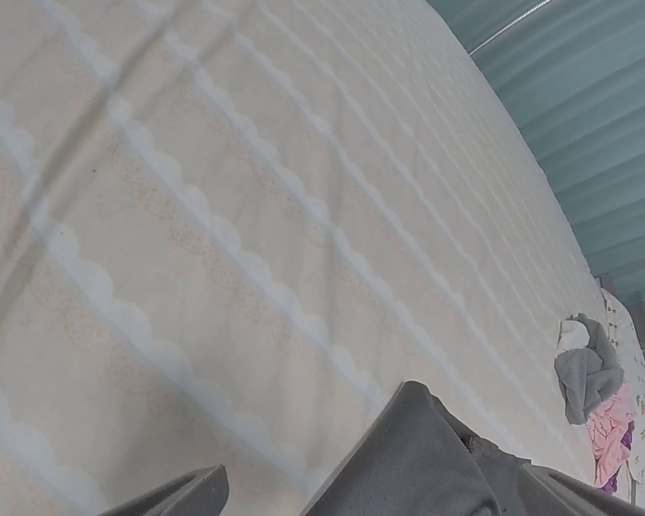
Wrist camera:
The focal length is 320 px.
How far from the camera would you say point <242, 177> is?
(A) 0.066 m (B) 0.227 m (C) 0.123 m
(B) 0.227 m
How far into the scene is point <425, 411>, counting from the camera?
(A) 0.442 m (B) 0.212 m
(B) 0.212 m
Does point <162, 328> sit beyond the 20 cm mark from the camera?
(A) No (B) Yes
(A) No
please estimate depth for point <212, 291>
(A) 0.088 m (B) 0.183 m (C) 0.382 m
(B) 0.183 m
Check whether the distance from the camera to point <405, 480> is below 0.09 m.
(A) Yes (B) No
(B) No
